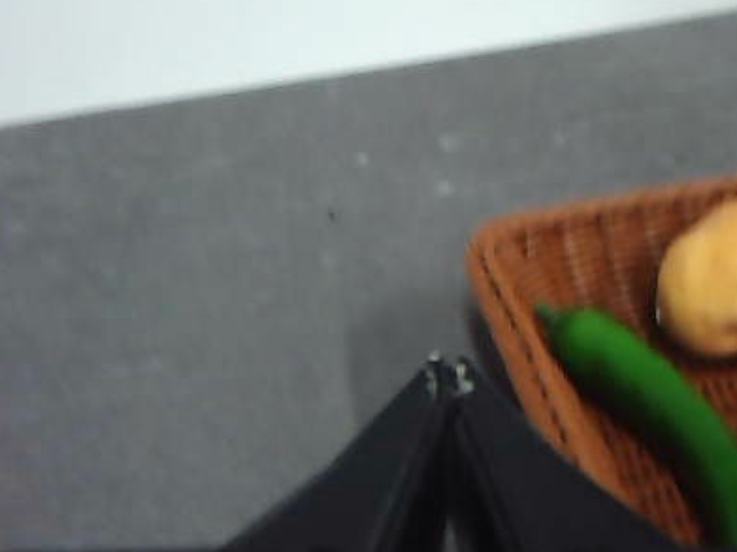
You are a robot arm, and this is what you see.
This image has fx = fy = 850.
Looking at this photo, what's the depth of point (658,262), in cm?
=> I'd say 39.4 cm.
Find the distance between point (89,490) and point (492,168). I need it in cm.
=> About 32.5 cm, straight-line.
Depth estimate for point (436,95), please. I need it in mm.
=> 706 mm or so.
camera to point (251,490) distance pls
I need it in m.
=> Estimated at 0.361 m.
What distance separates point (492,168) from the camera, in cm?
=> Maybe 57.5 cm.
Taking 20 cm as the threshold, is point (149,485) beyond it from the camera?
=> yes
